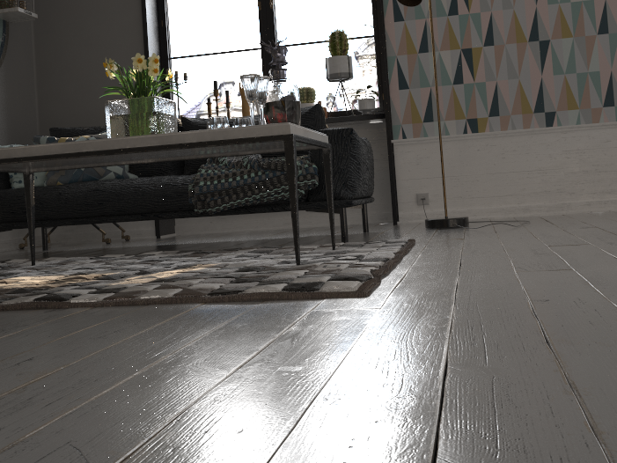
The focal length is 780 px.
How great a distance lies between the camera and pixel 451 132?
5.41 metres

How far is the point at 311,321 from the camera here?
5.28 feet

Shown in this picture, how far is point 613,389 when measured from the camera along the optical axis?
3.19ft

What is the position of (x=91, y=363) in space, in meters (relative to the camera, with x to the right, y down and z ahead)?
(-0.37, 0.22, 1.34)

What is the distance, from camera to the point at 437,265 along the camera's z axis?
2515 millimetres

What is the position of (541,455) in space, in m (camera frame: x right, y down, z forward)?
(0.22, 0.21, 0.76)

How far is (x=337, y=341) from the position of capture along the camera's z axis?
1.39 meters

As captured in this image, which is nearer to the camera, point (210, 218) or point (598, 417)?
point (598, 417)

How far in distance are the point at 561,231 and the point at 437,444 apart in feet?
10.0

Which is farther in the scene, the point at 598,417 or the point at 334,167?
the point at 334,167

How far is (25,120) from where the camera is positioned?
19.4ft

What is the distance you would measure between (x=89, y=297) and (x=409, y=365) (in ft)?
4.13

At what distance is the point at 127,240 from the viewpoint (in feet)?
19.1

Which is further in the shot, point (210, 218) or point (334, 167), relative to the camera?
point (210, 218)

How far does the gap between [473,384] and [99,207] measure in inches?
133

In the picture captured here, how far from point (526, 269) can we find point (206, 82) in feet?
121

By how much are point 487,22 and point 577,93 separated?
0.78 m

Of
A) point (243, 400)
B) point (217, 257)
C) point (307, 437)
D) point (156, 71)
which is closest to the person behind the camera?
point (307, 437)

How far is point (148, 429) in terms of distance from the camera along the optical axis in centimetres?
93

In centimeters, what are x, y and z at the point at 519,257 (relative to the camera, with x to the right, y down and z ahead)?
(71, 9, 262)

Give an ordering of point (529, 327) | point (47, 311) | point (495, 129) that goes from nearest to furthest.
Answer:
point (529, 327), point (47, 311), point (495, 129)

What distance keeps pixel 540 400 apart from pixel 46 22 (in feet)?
19.2

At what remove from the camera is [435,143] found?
5432 millimetres
